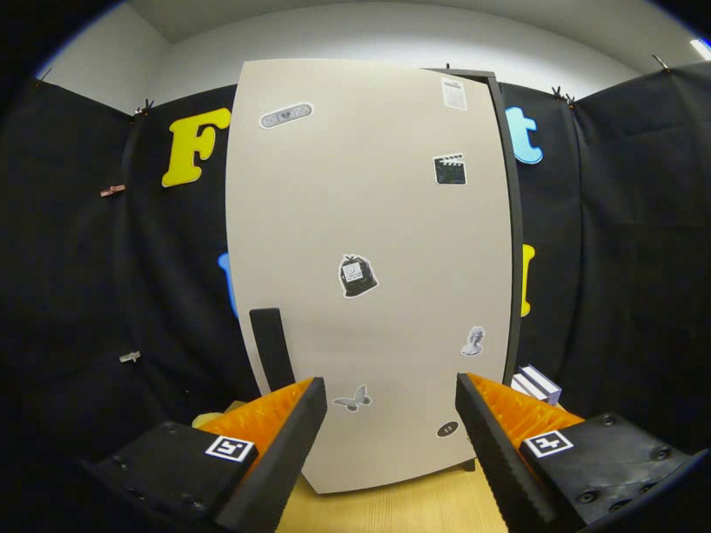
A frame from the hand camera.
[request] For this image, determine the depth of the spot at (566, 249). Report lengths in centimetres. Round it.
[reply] About 84 centimetres.
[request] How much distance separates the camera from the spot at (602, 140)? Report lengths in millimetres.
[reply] About 652 millimetres.
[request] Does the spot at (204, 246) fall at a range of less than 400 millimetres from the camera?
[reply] No.
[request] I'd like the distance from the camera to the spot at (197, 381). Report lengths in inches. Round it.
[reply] About 33 inches.
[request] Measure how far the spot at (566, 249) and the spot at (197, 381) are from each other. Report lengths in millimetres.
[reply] About 1460 millimetres.
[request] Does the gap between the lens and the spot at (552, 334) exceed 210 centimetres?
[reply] No.
